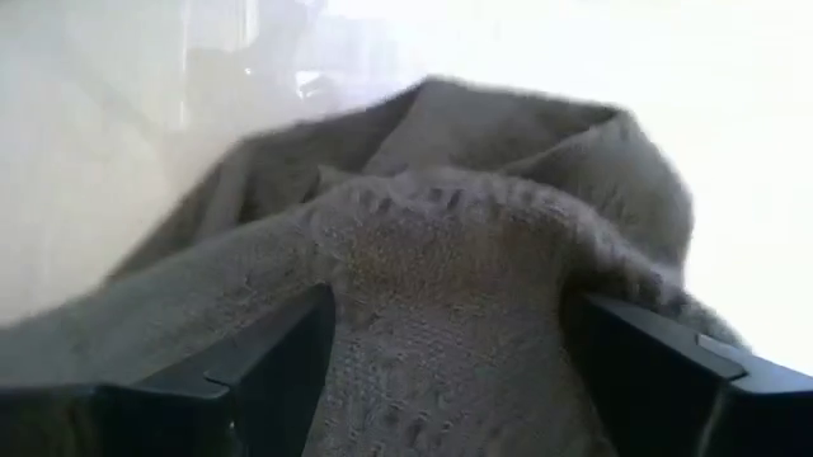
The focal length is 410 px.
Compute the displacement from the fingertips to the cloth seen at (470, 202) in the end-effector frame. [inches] In the end effector's own frame, reaching the cloth seen at (470, 202) takes a move of 0.1 inches right, 1.1 inches up and 0.2 inches back.
